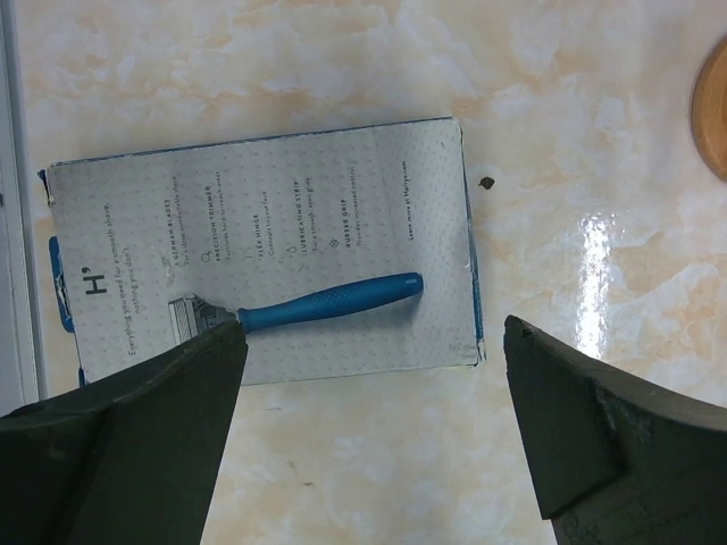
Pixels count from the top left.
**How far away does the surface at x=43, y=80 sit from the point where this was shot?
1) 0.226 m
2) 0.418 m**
1) 0.226 m

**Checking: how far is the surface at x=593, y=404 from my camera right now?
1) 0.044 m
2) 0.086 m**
2) 0.086 m

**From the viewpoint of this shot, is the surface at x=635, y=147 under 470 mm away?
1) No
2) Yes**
2) Yes

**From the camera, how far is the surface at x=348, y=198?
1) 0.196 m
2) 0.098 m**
1) 0.196 m

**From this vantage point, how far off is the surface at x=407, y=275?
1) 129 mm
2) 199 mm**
2) 199 mm

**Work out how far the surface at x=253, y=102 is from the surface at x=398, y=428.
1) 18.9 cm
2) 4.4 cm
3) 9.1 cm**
1) 18.9 cm

